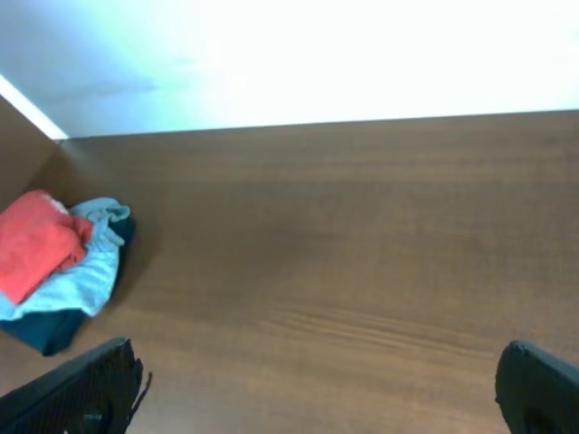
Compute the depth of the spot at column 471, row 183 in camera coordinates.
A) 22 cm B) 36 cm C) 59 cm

C)

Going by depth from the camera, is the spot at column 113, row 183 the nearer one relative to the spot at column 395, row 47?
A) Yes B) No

B)

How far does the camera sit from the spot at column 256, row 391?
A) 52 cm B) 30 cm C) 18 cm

A)

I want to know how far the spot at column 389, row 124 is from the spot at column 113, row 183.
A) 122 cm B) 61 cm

B)

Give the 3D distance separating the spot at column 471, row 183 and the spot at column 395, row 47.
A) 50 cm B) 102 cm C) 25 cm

C)

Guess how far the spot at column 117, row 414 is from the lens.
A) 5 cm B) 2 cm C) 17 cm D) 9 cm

D)

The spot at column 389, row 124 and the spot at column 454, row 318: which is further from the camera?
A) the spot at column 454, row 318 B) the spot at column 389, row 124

B)

